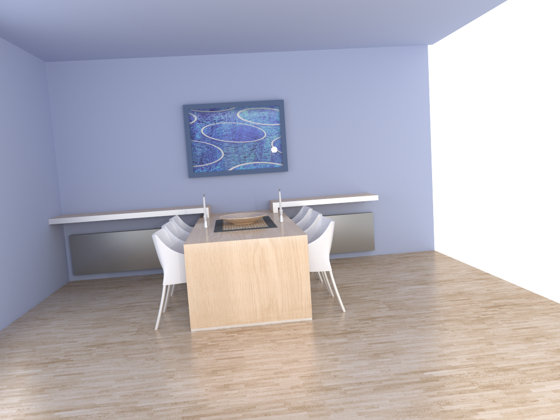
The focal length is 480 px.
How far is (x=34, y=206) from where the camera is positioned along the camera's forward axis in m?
5.20

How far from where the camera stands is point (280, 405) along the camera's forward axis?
2.66 meters

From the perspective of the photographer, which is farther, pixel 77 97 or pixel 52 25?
pixel 77 97

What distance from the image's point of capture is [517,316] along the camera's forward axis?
3796mm

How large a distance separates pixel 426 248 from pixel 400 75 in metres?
2.32

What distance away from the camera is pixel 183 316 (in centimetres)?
436

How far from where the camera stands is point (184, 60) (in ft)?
19.7

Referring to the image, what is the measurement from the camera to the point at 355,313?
13.5ft

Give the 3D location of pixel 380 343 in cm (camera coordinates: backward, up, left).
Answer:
(-344, -95, -72)

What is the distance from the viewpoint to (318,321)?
4.00 meters

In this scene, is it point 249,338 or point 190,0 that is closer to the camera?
point 249,338

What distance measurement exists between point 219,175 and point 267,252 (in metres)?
2.38

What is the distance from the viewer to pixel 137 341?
3.80 meters

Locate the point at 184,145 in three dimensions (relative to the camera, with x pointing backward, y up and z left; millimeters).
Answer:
(-6093, 807, 1199)

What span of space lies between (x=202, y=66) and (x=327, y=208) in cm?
239

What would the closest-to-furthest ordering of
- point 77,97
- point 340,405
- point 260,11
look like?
point 340,405 < point 260,11 < point 77,97

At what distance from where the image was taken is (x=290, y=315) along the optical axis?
13.2 feet

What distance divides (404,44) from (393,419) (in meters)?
4.97

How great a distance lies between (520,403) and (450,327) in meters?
1.15

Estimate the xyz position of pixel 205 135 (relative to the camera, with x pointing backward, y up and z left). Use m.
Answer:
(-6.04, 0.92, 0.92)

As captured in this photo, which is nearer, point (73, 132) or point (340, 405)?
point (340, 405)

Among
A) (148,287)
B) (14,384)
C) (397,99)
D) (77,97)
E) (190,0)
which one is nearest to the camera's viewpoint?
(14,384)

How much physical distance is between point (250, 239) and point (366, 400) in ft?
5.46
